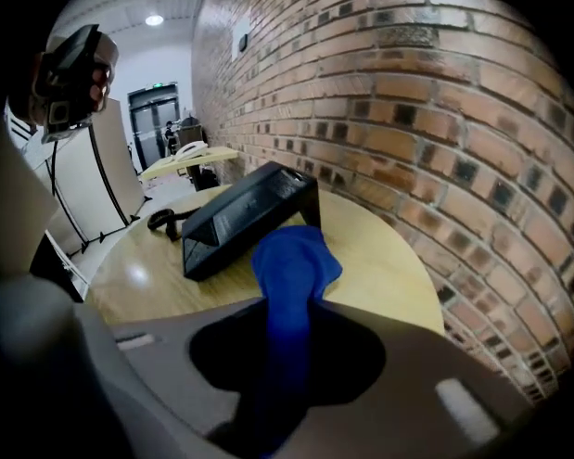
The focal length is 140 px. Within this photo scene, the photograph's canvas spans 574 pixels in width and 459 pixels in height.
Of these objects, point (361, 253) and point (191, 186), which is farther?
point (191, 186)

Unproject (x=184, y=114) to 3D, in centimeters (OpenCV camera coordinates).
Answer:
(-327.3, -362.5, 307.4)

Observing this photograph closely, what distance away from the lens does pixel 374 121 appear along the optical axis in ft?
0.728

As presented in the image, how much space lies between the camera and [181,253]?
0.187 meters

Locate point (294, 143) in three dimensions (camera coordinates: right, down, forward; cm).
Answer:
(2.5, -30.6, 44.9)

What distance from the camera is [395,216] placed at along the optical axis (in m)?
0.267

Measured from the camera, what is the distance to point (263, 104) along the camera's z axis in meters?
0.495

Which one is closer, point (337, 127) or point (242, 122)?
point (337, 127)

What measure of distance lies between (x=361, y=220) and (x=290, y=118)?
0.420 m

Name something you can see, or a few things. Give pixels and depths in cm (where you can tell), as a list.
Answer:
- round wooden table (385, 261): 18.6 cm
- blue cloth (294, 261)
- black desk phone (246, 216): 15.7 cm

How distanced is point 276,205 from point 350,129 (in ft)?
0.963

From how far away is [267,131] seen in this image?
1.806 ft

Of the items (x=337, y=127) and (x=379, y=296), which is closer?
(x=379, y=296)

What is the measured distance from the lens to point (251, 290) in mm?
152

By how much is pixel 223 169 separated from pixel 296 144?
1.457 meters

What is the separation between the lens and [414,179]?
20.7 centimetres

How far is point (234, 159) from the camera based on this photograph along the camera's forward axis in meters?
1.075
